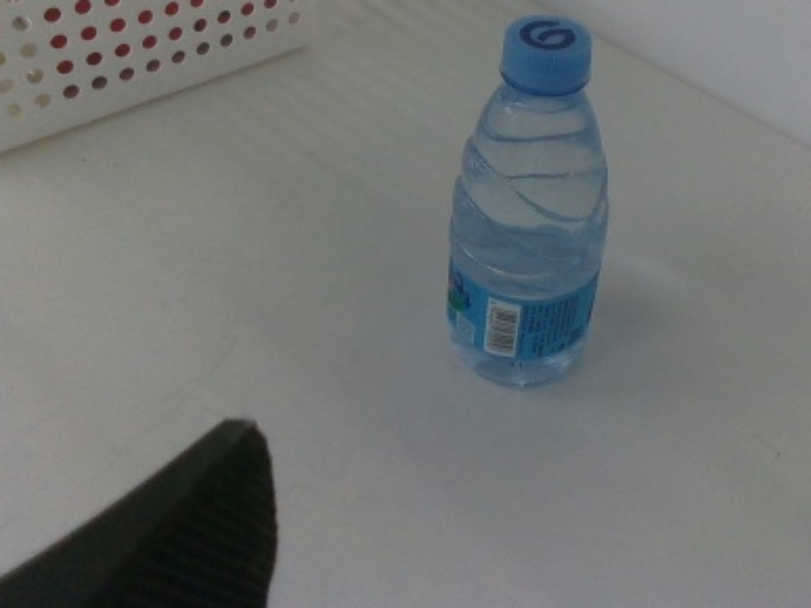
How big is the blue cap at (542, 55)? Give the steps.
Actual span ≈ 3.0 cm
Endpoints: (503, 55), (589, 55)
Span in the image = 589 - 503 = 86 px
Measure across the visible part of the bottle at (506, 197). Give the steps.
Actual span ≈ 6.0 cm
Endpoints: (453, 192), (605, 208)
Span in the image = sqrt((605 - 453)^2 + (208 - 192)^2) = 153 px
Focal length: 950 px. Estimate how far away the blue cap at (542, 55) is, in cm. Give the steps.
Depth = focal length * actual span / span in the image = 950 * 3.0 / 86 = 33.1 cm
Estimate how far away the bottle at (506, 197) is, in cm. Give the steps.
Depth = focal length * actual span / span in the image = 950 * 6.0 / 153 = 37.3 cm
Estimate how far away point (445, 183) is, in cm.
52.0
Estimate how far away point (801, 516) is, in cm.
38.2
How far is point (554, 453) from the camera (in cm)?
39.8
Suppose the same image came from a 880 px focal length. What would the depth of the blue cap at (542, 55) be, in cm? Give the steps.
Depth = focal length * actual span / span in the image = 880 * 3.0 / 86 = 30.7 cm
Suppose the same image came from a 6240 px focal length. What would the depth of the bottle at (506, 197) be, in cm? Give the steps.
Depth = focal length * actual span / span in the image = 6240 * 6.0 / 153 = 244.7 cm
